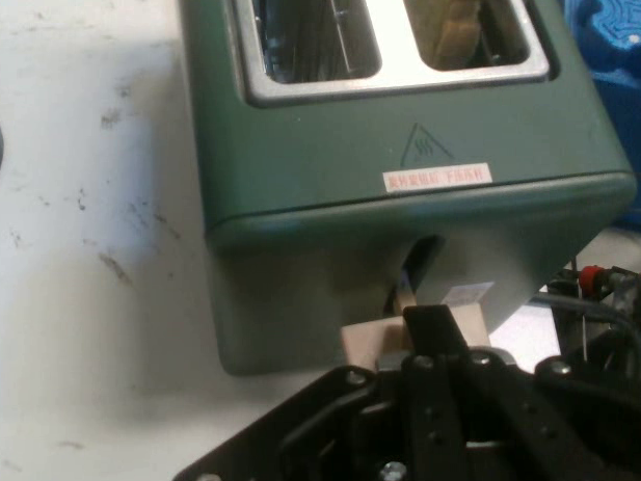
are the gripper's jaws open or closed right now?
the gripper looks closed.
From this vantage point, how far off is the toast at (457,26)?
approx. 21.8 centimeters
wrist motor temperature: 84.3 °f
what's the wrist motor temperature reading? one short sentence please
the wrist motor temperature is 84.3 °f.
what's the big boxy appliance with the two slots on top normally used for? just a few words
toasting bread
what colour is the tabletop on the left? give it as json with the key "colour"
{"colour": "white"}
